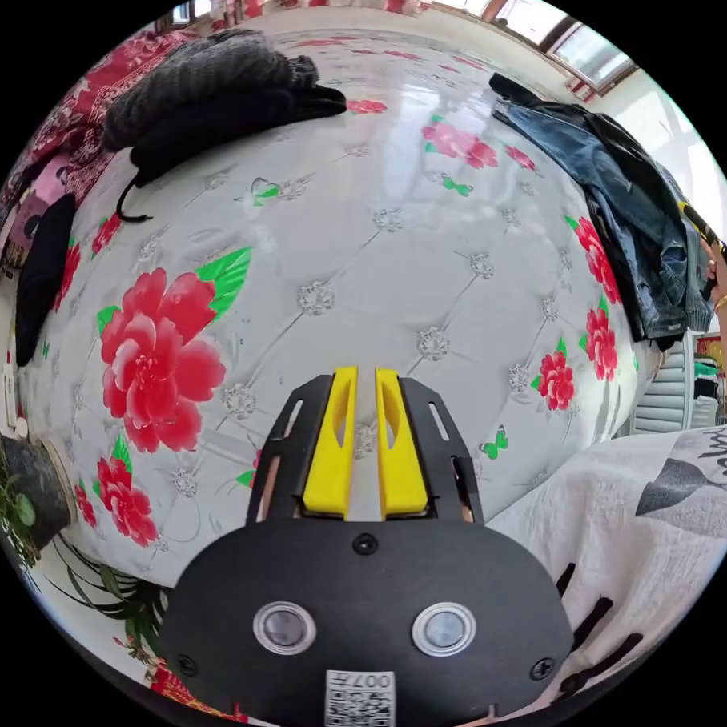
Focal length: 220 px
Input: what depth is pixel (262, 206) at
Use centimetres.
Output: ~18.5 cm.
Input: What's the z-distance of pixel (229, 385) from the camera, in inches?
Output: ~6.7 in.
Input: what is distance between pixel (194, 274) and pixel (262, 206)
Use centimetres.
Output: ~9.5 cm.
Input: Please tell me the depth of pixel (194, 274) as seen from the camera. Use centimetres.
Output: ~17.2 cm.
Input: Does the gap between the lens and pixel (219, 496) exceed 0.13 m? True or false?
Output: True.
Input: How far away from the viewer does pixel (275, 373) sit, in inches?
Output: ~6.9 in.
